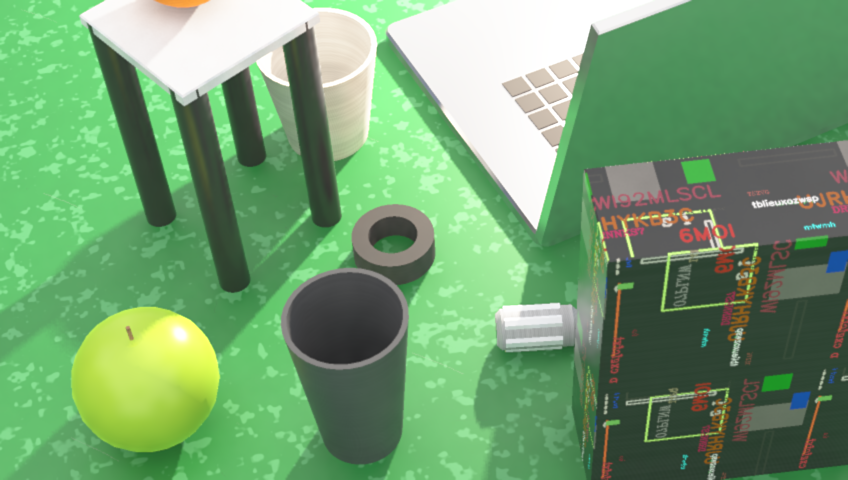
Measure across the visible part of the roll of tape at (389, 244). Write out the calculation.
True size ≈ 5.2 cm
Opposite edges: (353, 247), (434, 241)
Size in pixels = √((434 − 353)² + (247 − 241)²) = 81 px
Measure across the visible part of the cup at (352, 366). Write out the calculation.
True size ≈ 5.9 cm
Opposite edges: (295, 366), (405, 366)
Size in pixels = 405 − 295 = 110 px
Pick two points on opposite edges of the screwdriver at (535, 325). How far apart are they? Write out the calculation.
True size ≈ 2.6 cm
Opposite edges: (535, 305), (537, 349)
Size in pixels = √((537 − 535)² + (349 − 305)²) = 44 px
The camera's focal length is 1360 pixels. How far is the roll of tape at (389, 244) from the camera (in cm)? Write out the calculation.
Depth = focal length × true size ÷ size in pixels = 1360 × 5.2 ÷ 81 = 87.3 cm
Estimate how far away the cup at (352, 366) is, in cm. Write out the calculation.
Depth = focal length × true size ÷ size in pixels = 1360 × 5.9 ÷ 110 = 72.9 cm
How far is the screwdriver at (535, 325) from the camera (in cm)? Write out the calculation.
Depth = focal length × true size ÷ size in pixels = 1360 × 2.6 ÷ 44 = 80.4 cm
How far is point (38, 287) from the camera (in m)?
0.885
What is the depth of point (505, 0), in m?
1.034
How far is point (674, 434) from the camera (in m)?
0.723
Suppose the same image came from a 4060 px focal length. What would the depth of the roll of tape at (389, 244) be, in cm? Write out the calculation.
Depth = focal length × true size ÷ size in pixels = 4060 × 5.2 ÷ 81 = 260.6 cm
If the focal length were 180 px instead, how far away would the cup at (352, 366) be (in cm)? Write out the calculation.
Depth = focal length × true size ÷ size in pixels = 180 × 5.9 ÷ 110 = 9.7 cm
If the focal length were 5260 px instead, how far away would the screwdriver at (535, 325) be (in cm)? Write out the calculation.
Depth = focal length × true size ÷ size in pixels = 5260 × 2.6 ÷ 44 = 310.8 cm
